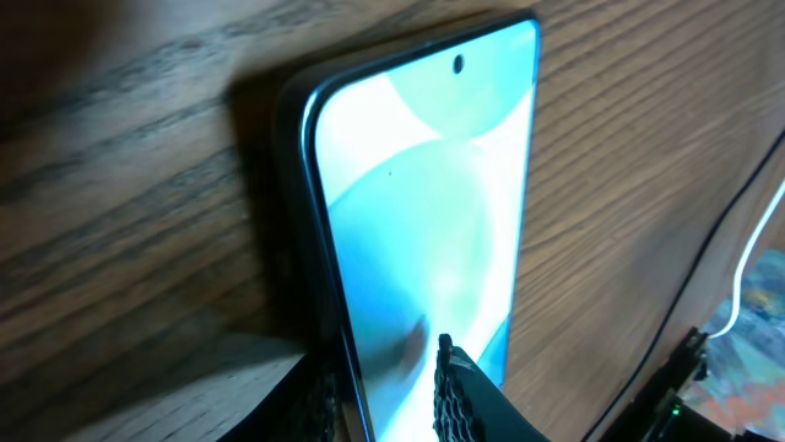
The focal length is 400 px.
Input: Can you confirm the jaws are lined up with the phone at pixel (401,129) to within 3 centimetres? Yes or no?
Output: no
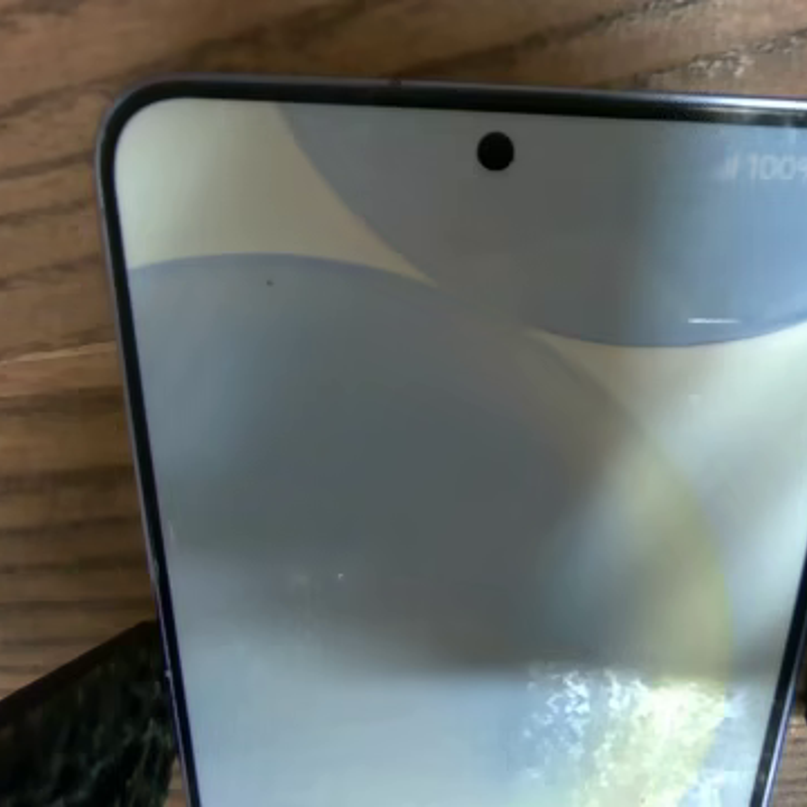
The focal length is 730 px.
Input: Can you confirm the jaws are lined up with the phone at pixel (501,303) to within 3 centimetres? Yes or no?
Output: no
